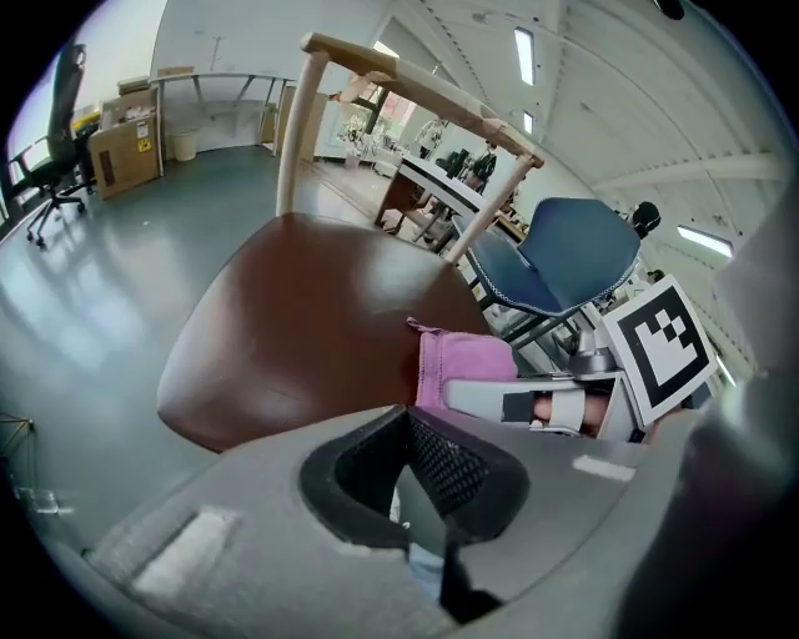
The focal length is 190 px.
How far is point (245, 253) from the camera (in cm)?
18.3
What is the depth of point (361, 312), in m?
0.210
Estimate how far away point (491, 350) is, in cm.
16.5
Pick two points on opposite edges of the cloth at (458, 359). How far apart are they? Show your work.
Real span ≈ 8.9 cm
Endpoints: (418, 363), (512, 355)
Apparent span = sqrt((512 - 418)^2 + (363 - 355)^2) = 94 px
